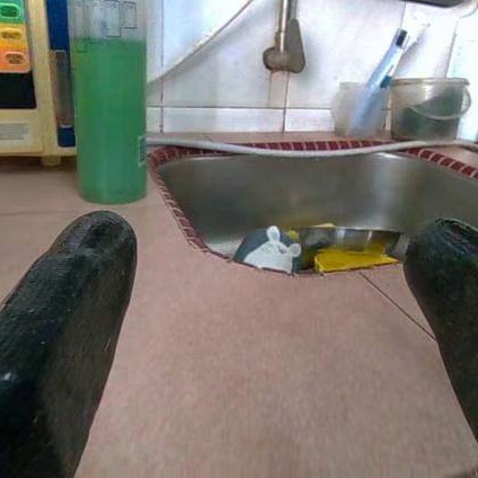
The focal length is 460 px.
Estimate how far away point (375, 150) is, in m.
0.652
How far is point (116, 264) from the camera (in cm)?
8.9
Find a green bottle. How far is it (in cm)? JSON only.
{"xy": [107, 12], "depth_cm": 32.6}
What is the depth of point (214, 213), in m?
0.598
